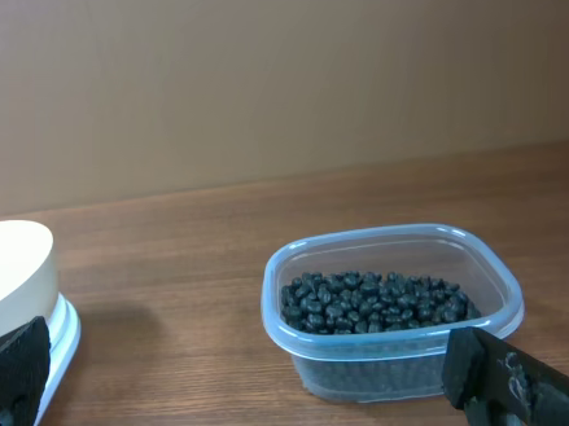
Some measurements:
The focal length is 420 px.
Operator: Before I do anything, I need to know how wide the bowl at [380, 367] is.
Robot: About 152 mm.
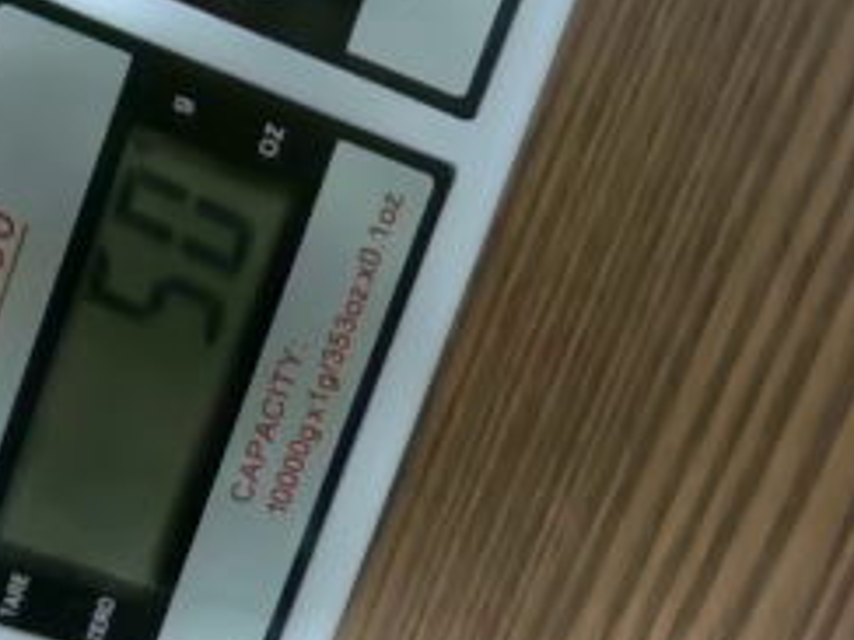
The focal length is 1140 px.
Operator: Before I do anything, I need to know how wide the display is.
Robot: About 21 mm.
